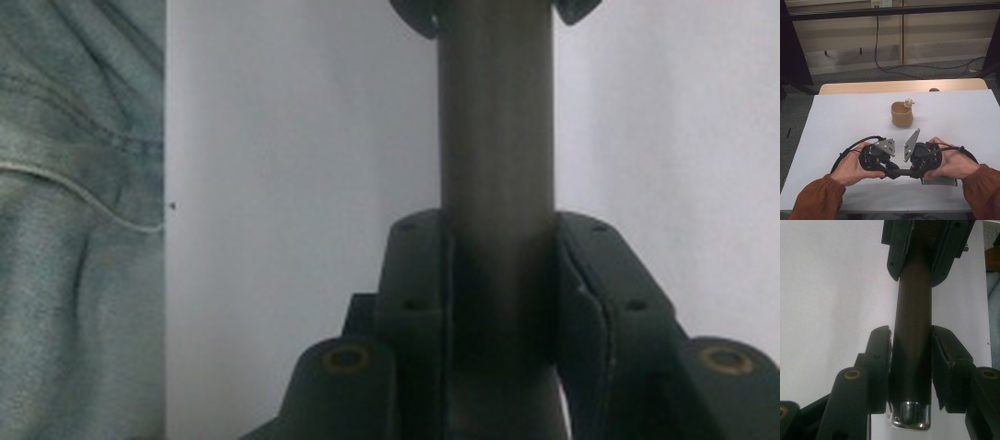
**Question:** From where the camera stands, is point (35, 317) or point (580, 404) closer? Tell me briefly.
**Answer:** The closer one is point (580, 404).

**Question:** I want to know how far the rod at (496, 97) is from the camera. [inches] Tell me briefly.
**Answer:** It's roughly 3.3 inches from the lens.

**Question:** Determine the distance from point (35, 317) to point (253, 308). [inches] Tell me briefly.
**Answer:** Best guess: 4.9 inches.

**Question:** Find the distance between point (253, 308) and the camera. [inches] Tell me briefly.
**Answer:** The camera is 6.8 inches from point (253, 308).

**Question:** Checking: how far is point (764, 373) from my camera right now in inches? Tell me briefly.
**Answer:** About 2.5 inches from the camera.

